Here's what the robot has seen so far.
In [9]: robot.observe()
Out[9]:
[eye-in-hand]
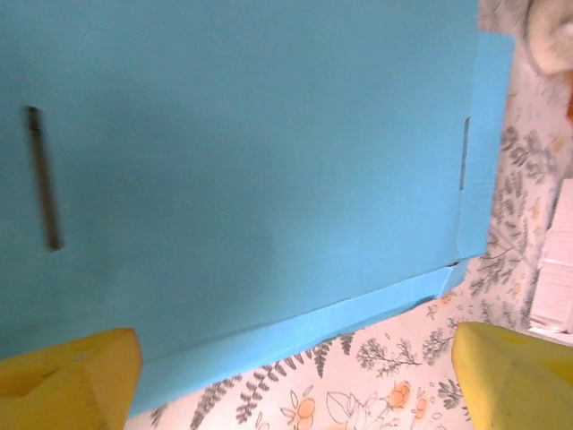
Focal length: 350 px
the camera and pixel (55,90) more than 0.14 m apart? No
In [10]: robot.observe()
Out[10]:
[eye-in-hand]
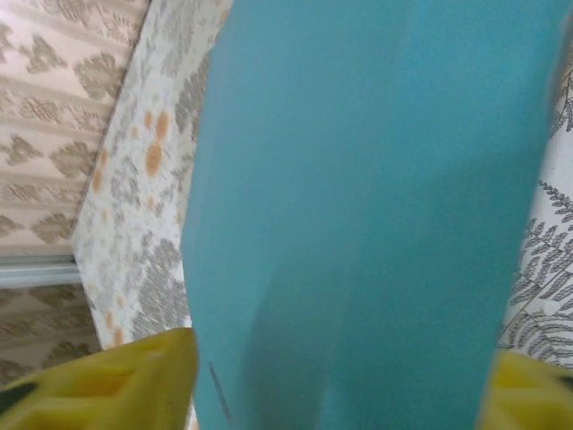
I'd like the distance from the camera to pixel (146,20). Its depth is about 0.451 m.
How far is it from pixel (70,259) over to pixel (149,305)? It comes to 0.336 m.
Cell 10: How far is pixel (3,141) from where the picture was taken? It's roughly 0.470 m from the lens.
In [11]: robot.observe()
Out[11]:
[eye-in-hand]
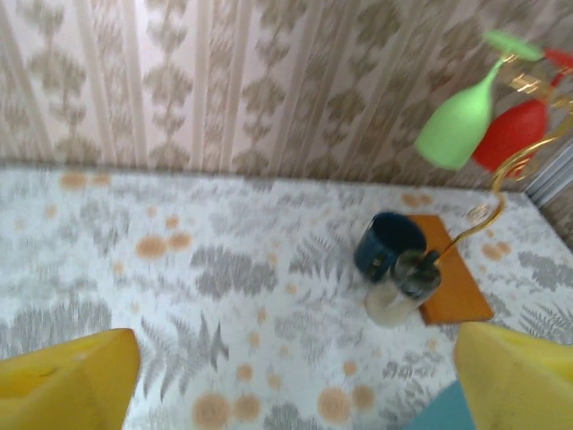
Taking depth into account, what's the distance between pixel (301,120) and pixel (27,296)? Estimated: 0.461 m.
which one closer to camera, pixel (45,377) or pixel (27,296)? Pixel (45,377) is in front.
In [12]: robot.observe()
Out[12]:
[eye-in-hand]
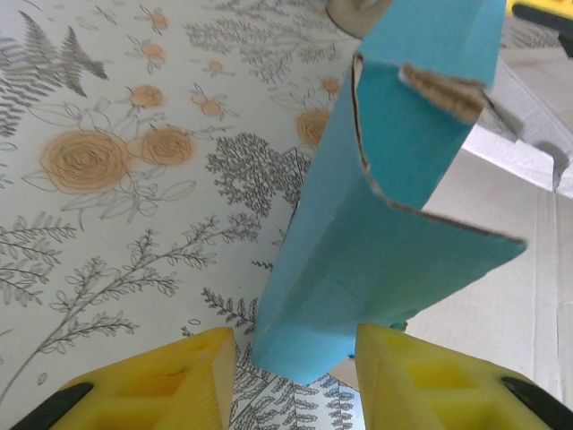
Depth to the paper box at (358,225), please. Somewhere near 0.065 m.
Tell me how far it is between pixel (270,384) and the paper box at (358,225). approx 0.116 m
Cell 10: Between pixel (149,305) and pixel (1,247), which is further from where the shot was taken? That's pixel (1,247).
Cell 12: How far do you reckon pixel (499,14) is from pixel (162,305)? 0.158 m
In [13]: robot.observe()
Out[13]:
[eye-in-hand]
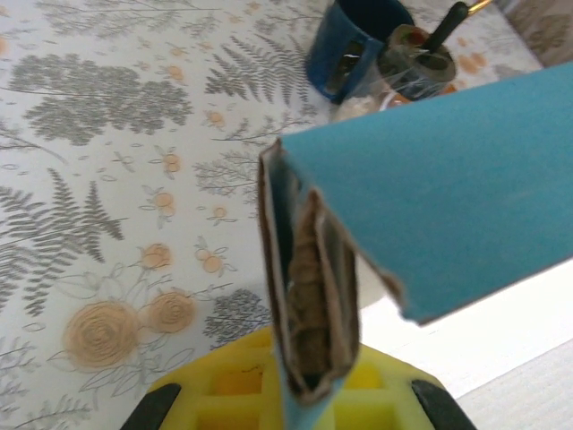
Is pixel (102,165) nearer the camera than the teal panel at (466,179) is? No
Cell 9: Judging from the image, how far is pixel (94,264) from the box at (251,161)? Approximately 0.069 m.
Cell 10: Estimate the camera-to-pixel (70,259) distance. Roughly 0.638 m.
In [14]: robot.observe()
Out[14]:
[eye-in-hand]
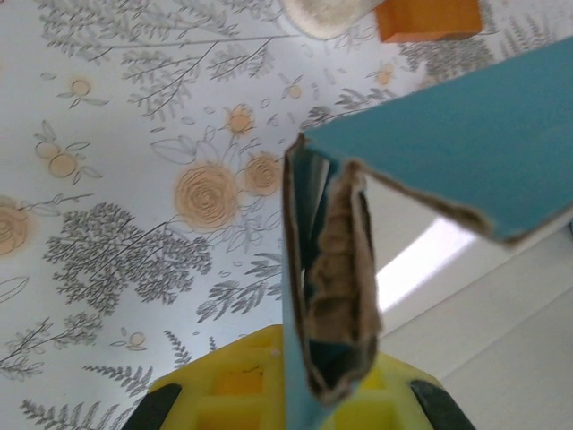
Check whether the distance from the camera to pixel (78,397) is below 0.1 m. No
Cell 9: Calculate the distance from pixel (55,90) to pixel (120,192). Around 0.037 m.
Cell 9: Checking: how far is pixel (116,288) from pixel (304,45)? About 0.121 m apart.
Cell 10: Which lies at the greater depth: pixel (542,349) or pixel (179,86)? Pixel (179,86) is more distant.
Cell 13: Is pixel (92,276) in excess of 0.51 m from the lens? No
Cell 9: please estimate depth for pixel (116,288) 0.123 m.
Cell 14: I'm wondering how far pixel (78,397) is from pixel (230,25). About 0.235 m apart.
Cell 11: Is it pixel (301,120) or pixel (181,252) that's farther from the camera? The farther one is pixel (301,120).
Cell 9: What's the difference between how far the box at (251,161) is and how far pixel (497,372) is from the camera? About 0.069 m further away.
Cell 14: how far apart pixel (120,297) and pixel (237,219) Roughly 0.082 m in a straight line.
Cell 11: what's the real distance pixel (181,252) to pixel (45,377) The distance is about 0.458 m.
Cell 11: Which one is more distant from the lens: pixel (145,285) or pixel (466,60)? Looks like pixel (466,60).
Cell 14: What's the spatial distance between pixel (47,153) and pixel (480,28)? Around 0.369 m, point to point.
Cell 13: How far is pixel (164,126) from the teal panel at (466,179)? Around 0.274 m, point to point.
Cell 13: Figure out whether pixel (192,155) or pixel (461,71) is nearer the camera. Pixel (192,155) is closer to the camera.
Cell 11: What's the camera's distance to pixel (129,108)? Pixel (129,108) sits about 0.523 m away.
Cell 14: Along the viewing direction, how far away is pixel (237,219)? 0.227 m.
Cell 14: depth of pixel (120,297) 0.193 m from the camera.
